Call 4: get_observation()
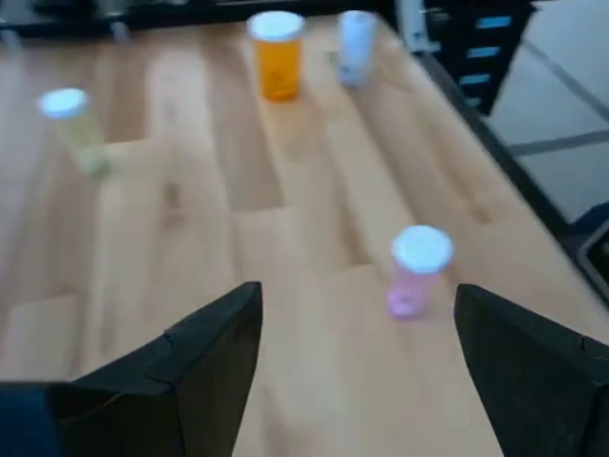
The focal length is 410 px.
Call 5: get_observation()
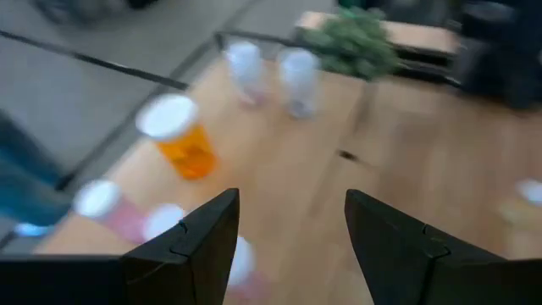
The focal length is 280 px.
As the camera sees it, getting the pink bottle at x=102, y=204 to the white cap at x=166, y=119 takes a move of 3 cm to the right, 6 cm up and 3 cm forward.
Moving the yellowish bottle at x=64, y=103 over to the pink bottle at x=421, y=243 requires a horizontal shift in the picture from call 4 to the right.
